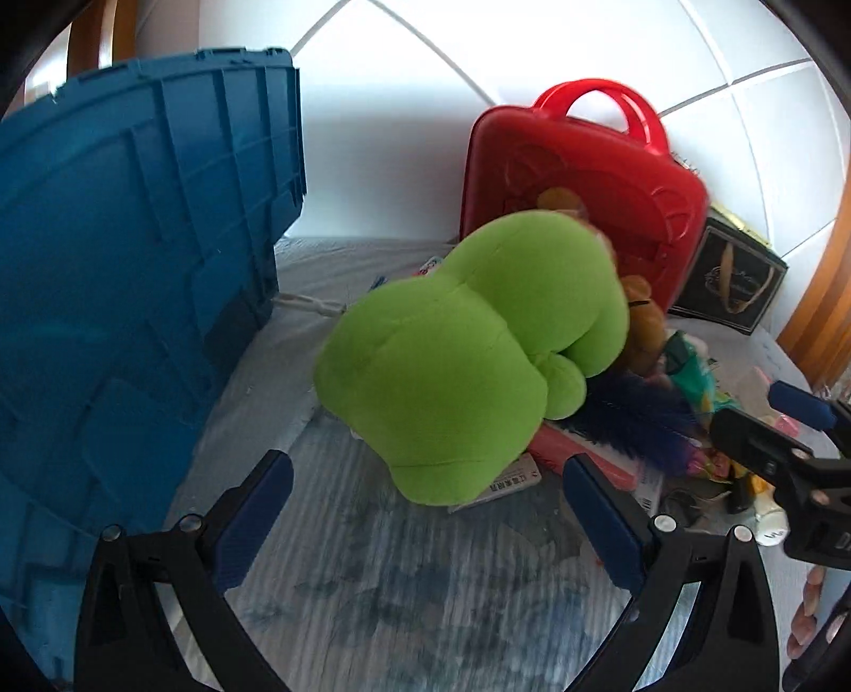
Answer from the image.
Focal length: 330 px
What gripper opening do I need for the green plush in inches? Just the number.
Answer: 3.9
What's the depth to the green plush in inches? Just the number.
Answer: 5.8
